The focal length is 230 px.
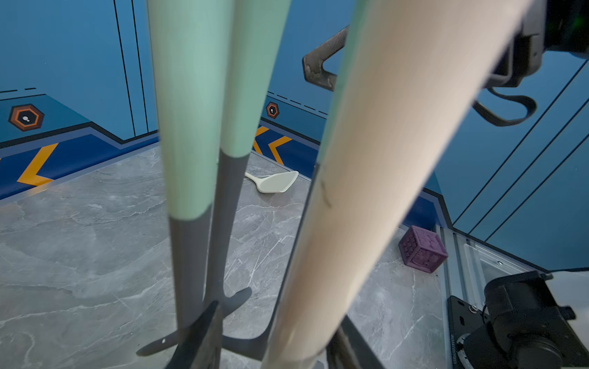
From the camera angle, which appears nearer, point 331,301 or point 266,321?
point 331,301

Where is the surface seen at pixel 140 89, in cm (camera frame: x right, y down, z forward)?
(-38.1, -21.7, 53.3)

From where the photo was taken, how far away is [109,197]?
0.42 meters

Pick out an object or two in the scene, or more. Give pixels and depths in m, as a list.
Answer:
- cream spatula [273, 182]: 0.570 m

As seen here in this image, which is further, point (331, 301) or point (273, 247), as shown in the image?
point (273, 247)

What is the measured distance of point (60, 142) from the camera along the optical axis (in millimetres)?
425

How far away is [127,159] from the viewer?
51.6cm

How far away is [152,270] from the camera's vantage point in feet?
1.11

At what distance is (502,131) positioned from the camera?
49.9 cm

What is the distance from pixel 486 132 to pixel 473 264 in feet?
0.88

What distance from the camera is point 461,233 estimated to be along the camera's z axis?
61.6 cm

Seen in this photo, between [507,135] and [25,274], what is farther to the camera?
[507,135]

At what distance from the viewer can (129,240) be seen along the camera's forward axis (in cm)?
36.3

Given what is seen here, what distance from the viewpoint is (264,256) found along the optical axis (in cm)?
41.4

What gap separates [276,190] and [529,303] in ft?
1.37

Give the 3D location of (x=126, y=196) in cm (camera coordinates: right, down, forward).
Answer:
(-33.5, 2.2, 43.2)

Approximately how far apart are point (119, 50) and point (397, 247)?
717 millimetres

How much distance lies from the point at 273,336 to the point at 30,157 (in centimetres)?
58.8
